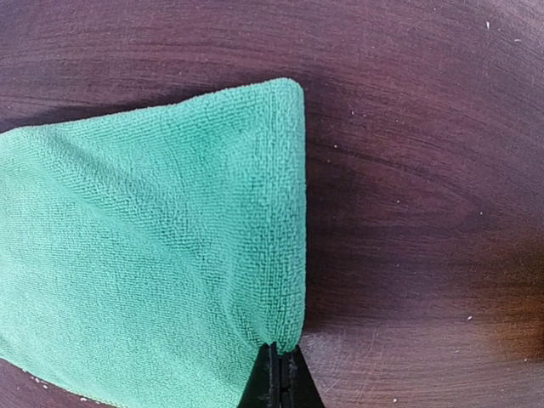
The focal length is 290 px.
Of the spot at pixel x=131, y=308 and the spot at pixel x=280, y=124, the camera is farther from the spot at pixel x=131, y=308.
The spot at pixel x=70, y=79 and the spot at pixel x=473, y=42 sit about 22 cm from each other.
The distance between the lens and the spot at pixel x=473, y=42 is 11 cm.
Between the spot at pixel x=354, y=35 and the spot at pixel x=280, y=124, the distance is 7 cm.
From the lens, the spot at pixel x=91, y=377 is about 12 cm away.
The depth at the spot at pixel x=306, y=350 is 12 cm.
